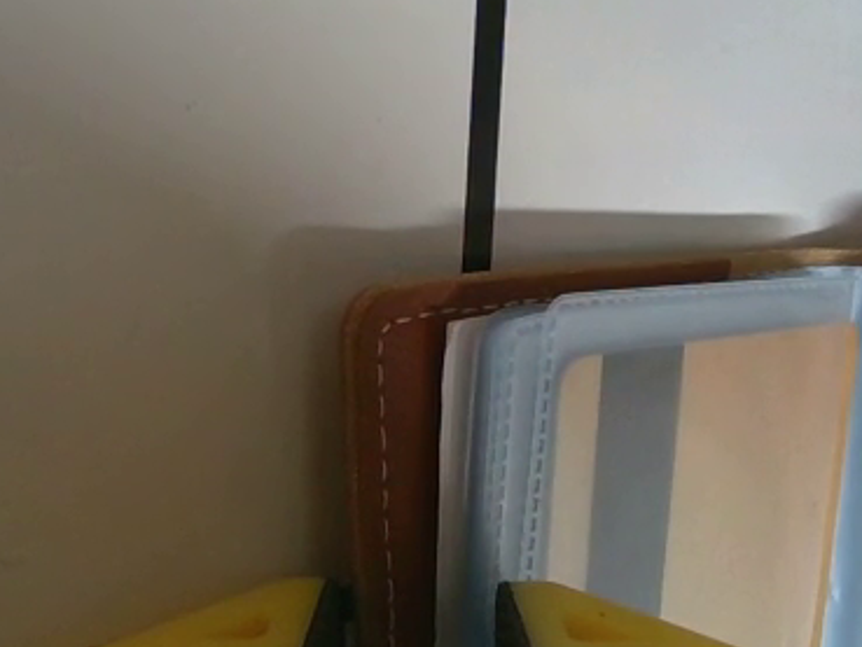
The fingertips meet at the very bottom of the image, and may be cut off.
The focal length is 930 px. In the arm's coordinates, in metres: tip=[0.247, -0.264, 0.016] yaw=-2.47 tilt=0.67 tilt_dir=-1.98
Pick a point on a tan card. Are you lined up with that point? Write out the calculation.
Tan card: at (762, 468)
Where the gripper would land if lowered vertically: (420, 622)
Gap right in the image ≈ 0.048 m
Gap up in the image ≈ 0.008 m
Image right, in the arm's axes = (cos(yaw), sin(yaw)) = (cos(-2.47), sin(-2.47)) = (-0.783, -0.622)
Image up, in the arm's axes = (-sin(yaw), cos(yaw)) = (0.622, -0.783)
Move = gap right × image right + gap up × image up = 0.048 × (-0.783, -0.622) + 0.008 × (0.622, -0.783) = (-0.033, -0.036) m
Target = tip + move = (0.247, -0.264) + (-0.033, -0.036) = (0.214, -0.300) m
Distance to move = √((-0.033)² + (-0.036)²) = 0.049 m
Lined up (within 0.02 m)? 0.049 ≥ 0.02, so no
